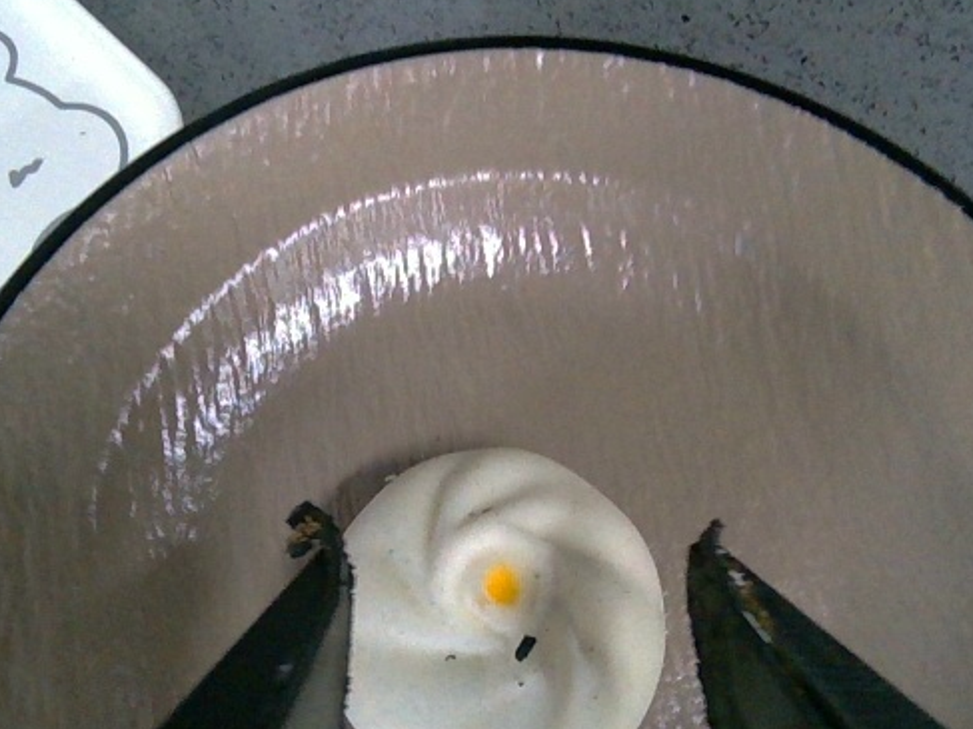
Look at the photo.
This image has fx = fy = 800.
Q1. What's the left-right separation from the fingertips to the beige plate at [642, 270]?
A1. It's 3.4 centimetres to the right.

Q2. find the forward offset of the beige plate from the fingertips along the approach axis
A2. Something like 8.2 centimetres.

